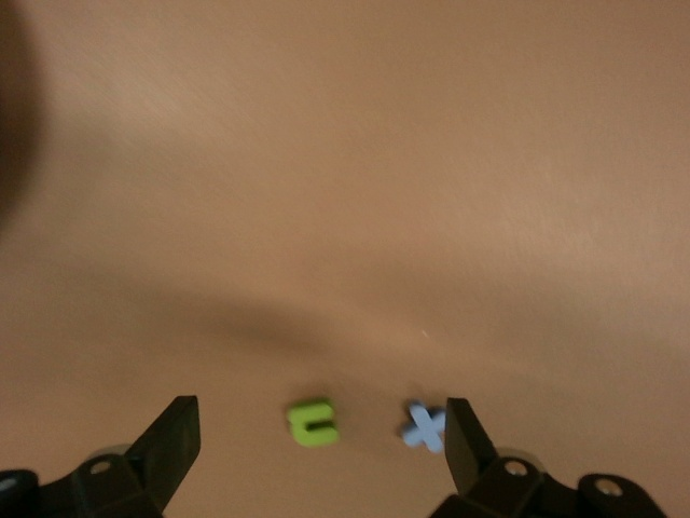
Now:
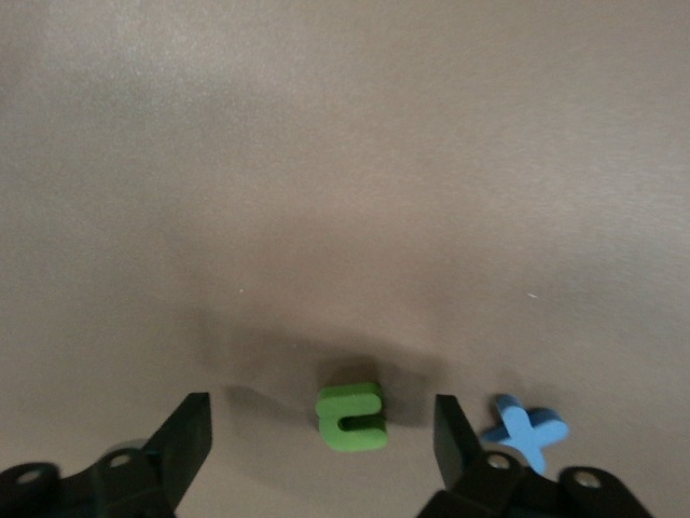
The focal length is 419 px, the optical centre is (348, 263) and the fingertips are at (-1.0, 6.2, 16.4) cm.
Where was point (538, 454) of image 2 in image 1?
[437, 438]
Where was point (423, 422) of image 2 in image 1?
[362, 422]
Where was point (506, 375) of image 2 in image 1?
[413, 385]
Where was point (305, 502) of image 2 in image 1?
[283, 486]
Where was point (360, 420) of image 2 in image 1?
[320, 424]
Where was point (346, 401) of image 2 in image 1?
[309, 411]
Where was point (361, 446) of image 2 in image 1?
[321, 442]
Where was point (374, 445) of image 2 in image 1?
[330, 440]
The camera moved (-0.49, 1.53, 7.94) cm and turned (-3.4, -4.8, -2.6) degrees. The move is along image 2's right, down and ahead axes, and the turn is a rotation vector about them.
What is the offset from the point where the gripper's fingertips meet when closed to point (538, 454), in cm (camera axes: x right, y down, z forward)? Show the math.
In image 1: (437, 438)
Lens distortion: small
Without the rotation = (437, 438) rotated by (3.4, 4.8, 2.6) degrees = (464, 417)
Disparity in x = 464 - 538 = -74 px
Pixels from centre = 464 - 348 = 116 px
Depth = (focal length * move right - pixels from centre * move ahead) / disparity = (419 * (-0.49) - 116 * 7.94) / (-74) = (-205.31 - 921.04) / (-74) = -1126.35 / (-74) = 15.2 cm
Right of the camera = (x - centre x) * depth / focal length = (538 - 348) * 15.2 / 419 = 6.9 cm
Down from the camera = (y - centre y) * depth / focal length = (454 - 263) * 15.2 / 419 = 6.9 cm
Offset = (right, down, depth) - fingertips = (6.9, 6.9, 15.2) - (-1.0, 6.2, 16.4) = (7.9, 0.7, -1.2) cm
Is that point where the fingertips would close? no
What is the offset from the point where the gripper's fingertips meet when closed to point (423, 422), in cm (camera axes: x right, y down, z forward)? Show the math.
In image 1: (362, 422)
Lens distortion: small
Without the rotation = (362, 422) rotated by (3.4, 4.8, 2.6) degrees = (390, 396)
Disparity in x = 390 - 423 = -33 px
Pixels from centre = 390 - 348 = 42 px
Depth = (focal length * move right - pixels from centre * move ahead) / disparity = (419 * (-0.49) - 42 * 7.94) / (-33) = (-205.31 - 333.48) / (-33) = -538.79 / (-33) = 16.3 cm
Right of the camera = (x - centre x) * depth / focal length = (423 - 348) * 16.3 / 419 = 2.9 cm
Down from the camera = (y - centre y) * depth / focal length = (422 - 263) * 16.3 / 419 = 6.2 cm
Offset = (right, down, depth) - fingertips = (2.9, 6.2, 16.3) - (-1.0, 6.2, 16.4) = (3.9, 0.0, -0.1) cm
Is that point where the fingertips would close? maybe
